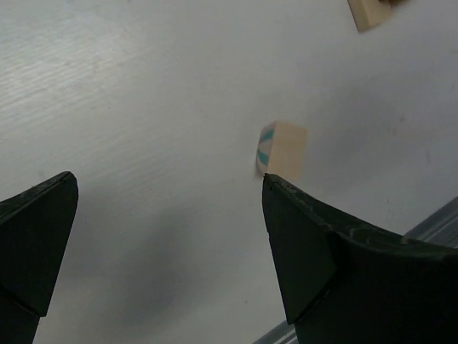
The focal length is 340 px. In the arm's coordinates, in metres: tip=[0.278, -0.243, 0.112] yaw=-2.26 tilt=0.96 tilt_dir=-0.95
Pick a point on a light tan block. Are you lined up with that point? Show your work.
Light tan block: pixel (369, 10)
Spot straight below the gripper: (127, 170)
Error right in the picture ~ 0.209 m
Error up in the picture ~ 0.138 m
Picture right, in the arm's axes = (cos(yaw), sin(yaw)) = (cos(-2.26), sin(-2.26)) = (-0.636, -0.772)
Picture up, in the arm's axes = (-sin(yaw), cos(yaw)) = (0.772, -0.636)
Move = error right * picture right + error up * picture up = 0.209 * (-0.636, -0.772) + 0.138 * (0.772, -0.636) = (-0.026, -0.249) m
New position = tip + move = (0.278, -0.243) + (-0.026, -0.249) = (0.252, -0.492) m
Length of the move = sqrt((-0.026)**2 + (-0.249)**2) = 0.250 m
Lined up (within 0.02 m)? 0.250 >= 0.02, so no
